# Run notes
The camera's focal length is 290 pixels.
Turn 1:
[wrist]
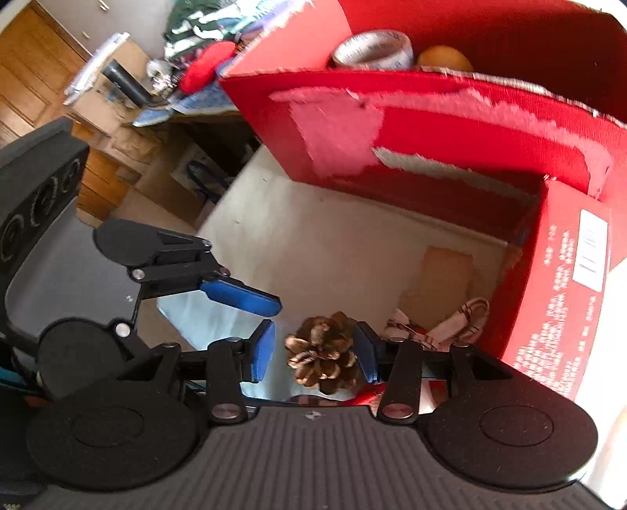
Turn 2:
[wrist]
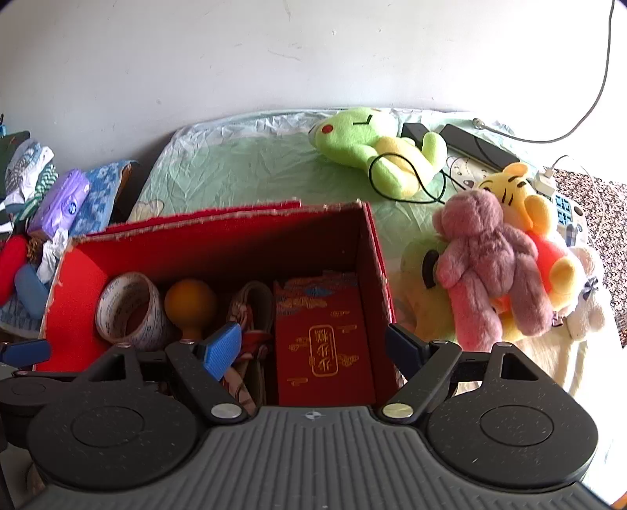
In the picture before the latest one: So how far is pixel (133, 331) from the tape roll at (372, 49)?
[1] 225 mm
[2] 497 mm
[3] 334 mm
[3]
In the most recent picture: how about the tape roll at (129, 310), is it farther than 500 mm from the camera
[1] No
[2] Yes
[1]
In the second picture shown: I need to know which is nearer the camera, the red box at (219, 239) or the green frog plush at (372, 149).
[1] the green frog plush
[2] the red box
[2]
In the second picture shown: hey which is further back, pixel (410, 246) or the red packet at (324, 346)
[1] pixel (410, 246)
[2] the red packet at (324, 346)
[1]
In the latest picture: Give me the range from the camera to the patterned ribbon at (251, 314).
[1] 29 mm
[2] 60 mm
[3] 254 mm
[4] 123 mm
[3]
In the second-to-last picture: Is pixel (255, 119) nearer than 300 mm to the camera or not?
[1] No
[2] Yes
[2]
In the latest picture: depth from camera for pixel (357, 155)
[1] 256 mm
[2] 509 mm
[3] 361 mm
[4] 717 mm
[3]
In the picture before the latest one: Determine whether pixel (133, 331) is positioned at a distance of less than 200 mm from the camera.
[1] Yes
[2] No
[1]
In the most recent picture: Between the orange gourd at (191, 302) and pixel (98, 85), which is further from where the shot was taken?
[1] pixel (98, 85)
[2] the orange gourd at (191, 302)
[1]
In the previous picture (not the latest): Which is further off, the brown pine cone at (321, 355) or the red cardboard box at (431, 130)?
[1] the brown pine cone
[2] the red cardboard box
[1]
